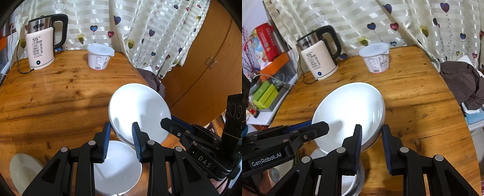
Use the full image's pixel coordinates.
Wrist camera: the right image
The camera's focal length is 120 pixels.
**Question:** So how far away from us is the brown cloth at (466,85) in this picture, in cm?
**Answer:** Roughly 42.0 cm.

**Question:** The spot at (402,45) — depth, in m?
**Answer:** Roughly 0.600 m.

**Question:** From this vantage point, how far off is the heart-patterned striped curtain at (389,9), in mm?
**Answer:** Roughly 405 mm.

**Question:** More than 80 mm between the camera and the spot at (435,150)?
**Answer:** Yep.

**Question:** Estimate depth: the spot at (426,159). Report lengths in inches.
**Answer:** Roughly 2.5 in.

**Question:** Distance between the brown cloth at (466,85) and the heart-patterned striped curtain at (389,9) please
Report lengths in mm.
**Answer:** Roughly 548 mm.

